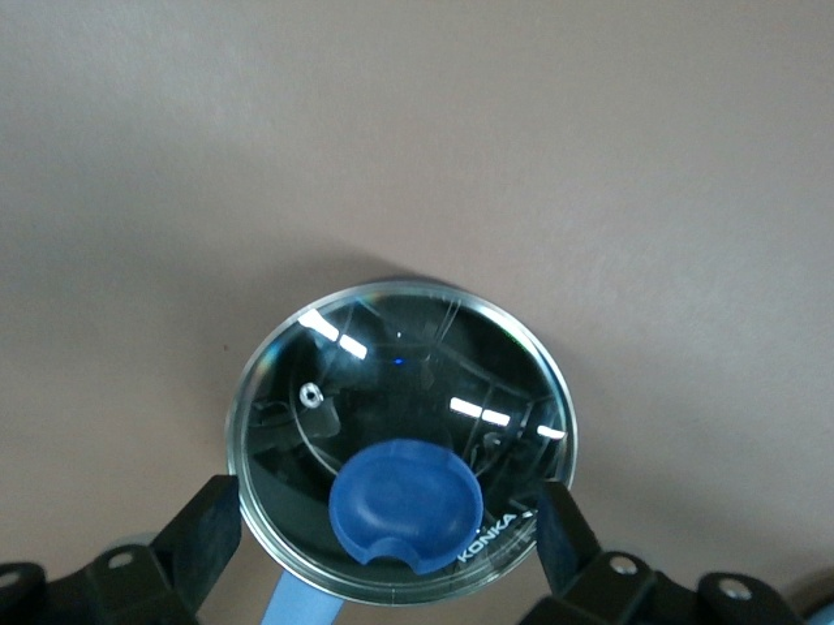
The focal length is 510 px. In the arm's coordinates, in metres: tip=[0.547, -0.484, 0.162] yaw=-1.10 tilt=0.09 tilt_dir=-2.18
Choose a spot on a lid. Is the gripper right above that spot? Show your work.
Lid: at (398, 358)
Going straight down, the gripper lands at: (391, 437)
Error right in the image ≈ 0.003 m
Error up in the image ≈ 0.025 m
Image right, in the arm's axes = (cos(yaw), sin(yaw)) = (cos(-1.10), sin(-1.10)) = (0.454, -0.891)
Image up, in the arm's axes = (-sin(yaw), cos(yaw)) = (0.891, 0.454)
Move = error right × image right + error up × image up = 0.003 × (0.454, -0.891) + 0.025 × (0.891, 0.454) = (0.024, 0.009) m
Goal = tip + move = (0.547, -0.484) + (0.024, 0.009) = (0.571, -0.475) m
Distance to move = √(0.024² + 0.009²) = 0.026 m
Lined up (within 0.02 m)? 0.026 ≥ 0.02, so no
